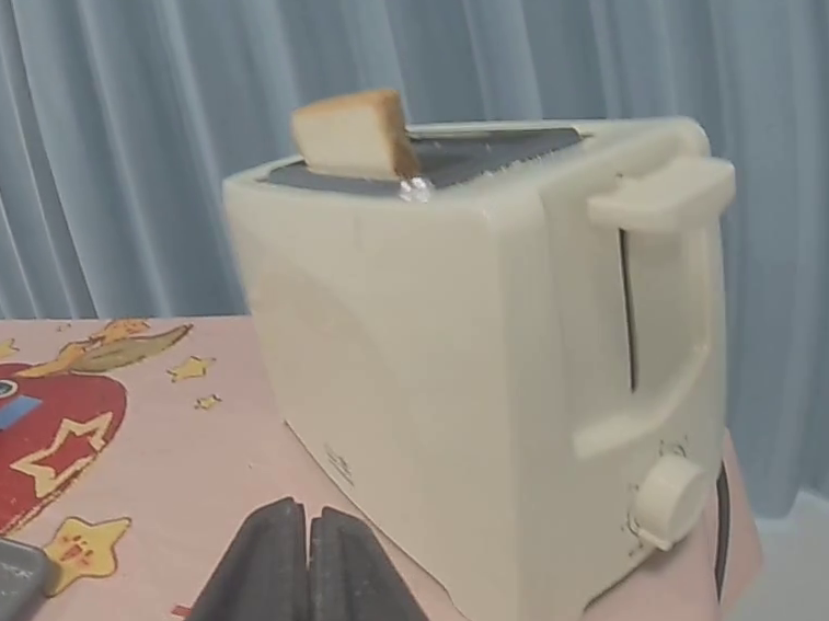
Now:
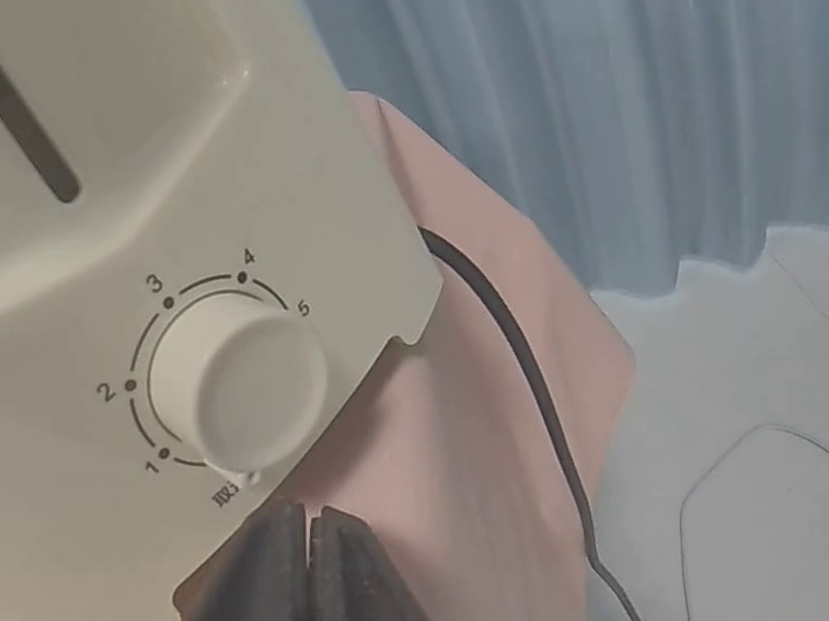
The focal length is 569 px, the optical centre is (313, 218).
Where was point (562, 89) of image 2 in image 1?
[743, 304]
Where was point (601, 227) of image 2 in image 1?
[739, 439]
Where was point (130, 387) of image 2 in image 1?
[633, 488]
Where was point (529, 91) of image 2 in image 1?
hidden
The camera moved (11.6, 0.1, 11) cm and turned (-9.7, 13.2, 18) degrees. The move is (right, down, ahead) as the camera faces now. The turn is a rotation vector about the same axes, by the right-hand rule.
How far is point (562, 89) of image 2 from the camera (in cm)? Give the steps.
Match in image 1: (743, 304)
Lens distortion: too large to triangulate
Depth ≈ 85.0 cm
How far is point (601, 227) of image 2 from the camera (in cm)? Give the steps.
Match in image 1: (739, 439)
Lens distortion: too large to triangulate
Depth ≈ 98.9 cm
